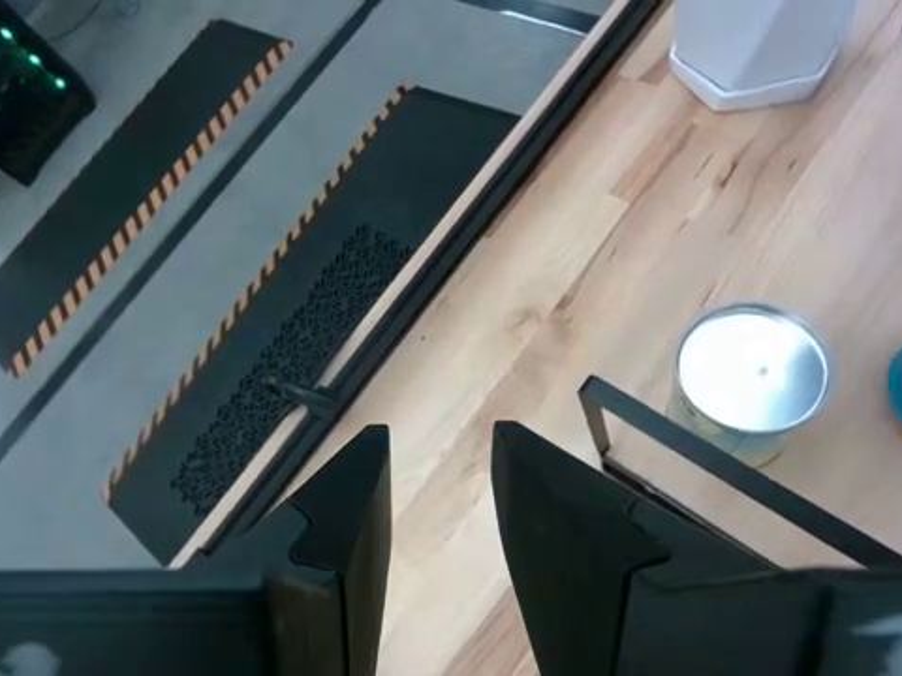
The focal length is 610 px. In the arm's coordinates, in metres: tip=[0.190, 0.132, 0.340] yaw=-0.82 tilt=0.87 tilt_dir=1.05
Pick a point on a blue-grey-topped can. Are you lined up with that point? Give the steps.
Blue-grey-topped can: pixel (750, 365)
Going straight down, the gripper lands at: (574, 598)
Gap right in the image: about 0.107 m
Gap up in the image: about 0.093 m
Image right, in the arm's axes = (cos(yaw), sin(yaw)) = (cos(-0.82), sin(-0.82)) = (0.682, -0.731)
Image up, in the arm's axes = (-sin(yaw), cos(yaw)) = (0.731, 0.682)
Move = gap right * image right + gap up * image up = 0.107 * (0.682, -0.731) + 0.093 * (0.731, 0.682) = (0.141, -0.015) m
New position = tip + move = (0.190, 0.132) + (0.141, -0.015) = (0.331, 0.117) m
Distance to move = sqrt(0.141^2 + (-0.015)^2) = 0.142 m
Lined up (within 0.02 m)? 0.142 >= 0.02, so no
